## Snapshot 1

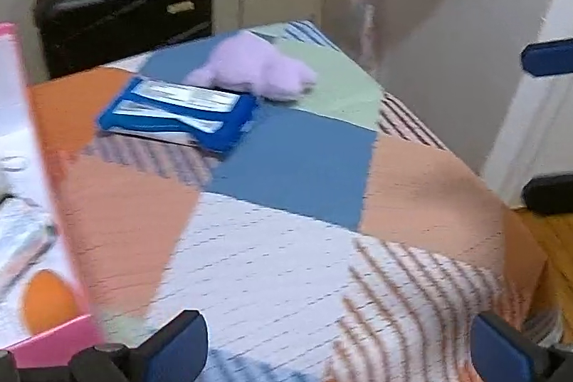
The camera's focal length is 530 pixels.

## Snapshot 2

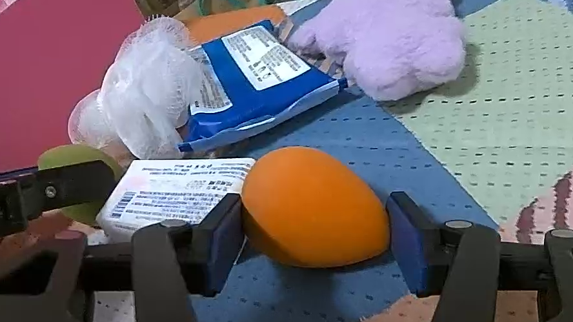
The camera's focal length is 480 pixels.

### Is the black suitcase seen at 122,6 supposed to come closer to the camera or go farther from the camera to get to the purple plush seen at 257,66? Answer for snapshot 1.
Closer.

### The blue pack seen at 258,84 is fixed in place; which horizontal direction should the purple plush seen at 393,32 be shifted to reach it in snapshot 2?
Left.

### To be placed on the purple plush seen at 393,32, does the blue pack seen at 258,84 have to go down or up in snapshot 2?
Up.

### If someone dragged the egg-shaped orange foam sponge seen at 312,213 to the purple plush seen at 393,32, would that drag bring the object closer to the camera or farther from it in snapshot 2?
Farther.

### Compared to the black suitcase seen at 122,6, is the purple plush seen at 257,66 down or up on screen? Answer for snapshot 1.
Down.

